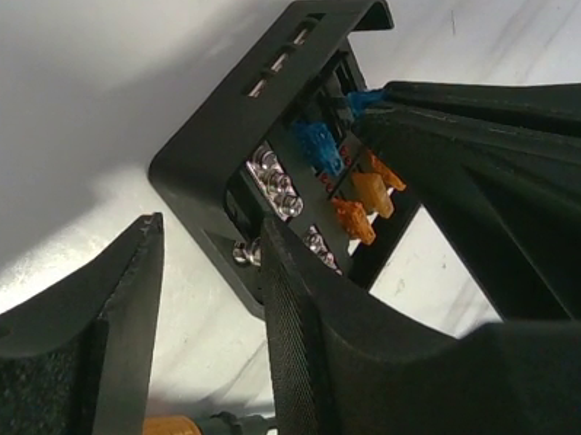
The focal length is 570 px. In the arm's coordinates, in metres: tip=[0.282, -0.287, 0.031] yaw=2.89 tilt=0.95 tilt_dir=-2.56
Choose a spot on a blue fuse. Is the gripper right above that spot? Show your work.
Blue fuse: pixel (316, 141)
Spot straight below the gripper: (138, 202)
Offset right in the picture ≈ 0.042 m
Offset up in the picture ≈ 0.017 m
Picture right, in the arm's axes = (cos(yaw), sin(yaw)) = (cos(2.89), sin(2.89)) = (-0.969, 0.249)
Picture up, in the arm's axes = (-sin(yaw), cos(yaw)) = (-0.249, -0.969)
Move = offset right * picture right + offset up * picture up = 0.042 * (-0.969, 0.249) + 0.017 * (-0.249, -0.969) = (-0.045, -0.006) m
New position = tip + move = (0.282, -0.287) + (-0.045, -0.006) = (0.237, -0.293) m
Length of the move = sqrt((-0.045)^2 + (-0.006)^2) = 0.045 m
Lined up (within 0.02 m)? 0.045 >= 0.02, so no
